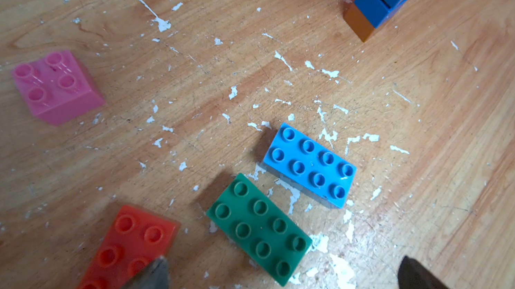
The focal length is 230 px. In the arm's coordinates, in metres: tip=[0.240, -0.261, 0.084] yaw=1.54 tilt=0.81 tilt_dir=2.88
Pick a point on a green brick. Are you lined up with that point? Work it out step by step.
Green brick: at (243, 211)
Where the gripper would land, going straight down: (261, 254)
Error right in the image ≈ -0.011 m
Error up in the image ≈ 0.023 m
Image right, in the arm's axes = (cos(yaw), sin(yaw)) = (cos(1.54), sin(1.54)) = (0.031, 1.000)
Image up, in the arm's axes = (-sin(yaw), cos(yaw)) = (-1.000, 0.031)
Move = error right × image right + error up × image up = -0.011 × (0.031, 1.000) + 0.023 × (-1.000, 0.031) = (-0.023, -0.010) m
Target = tip + move = (0.240, -0.261) + (-0.023, -0.010) = (0.217, -0.271) m
Length of the move = √((-0.023)² + (-0.010)²) = 0.025 m
Lined up (within 0.02 m)? 0.025 ≥ 0.02, so no
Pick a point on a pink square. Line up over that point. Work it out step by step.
Pink square: at (56, 85)
Where the gripper would land, going straight down: (261, 254)
Error right in the image ≈ -0.126 m
Error up in the image ≈ 0.091 m
Image right, in the arm's axes = (cos(yaw), sin(yaw)) = (cos(1.54), sin(1.54)) = (0.031, 1.000)
Image up, in the arm's axes = (-sin(yaw), cos(yaw)) = (-1.000, 0.031)
Move = error right × image right + error up × image up = -0.126 × (0.031, 1.000) + 0.091 × (-1.000, 0.031) = (-0.095, -0.123) m
Target = tip + move = (0.240, -0.261) + (-0.095, -0.123) = (0.145, -0.384) m
Length of the move = √((-0.095)² + (-0.123)²) = 0.155 m
Lined up before moving (within 0.02 m)? 0.155 ≥ 0.02, so no
